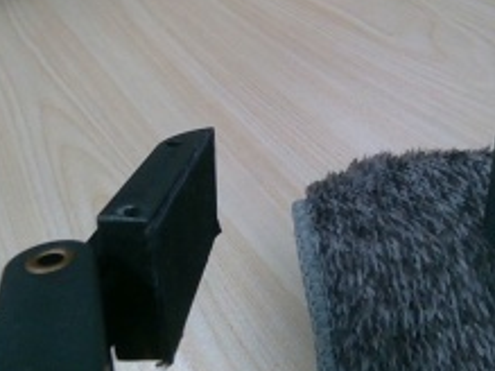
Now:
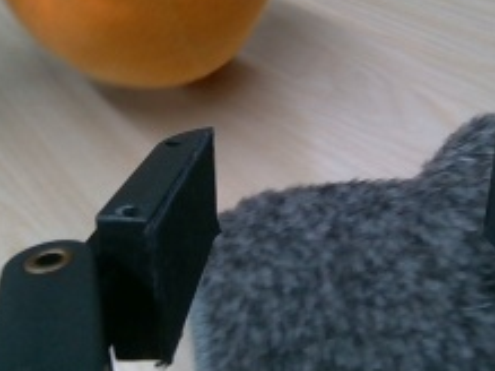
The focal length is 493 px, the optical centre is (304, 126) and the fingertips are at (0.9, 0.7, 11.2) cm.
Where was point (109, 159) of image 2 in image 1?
[190, 110]
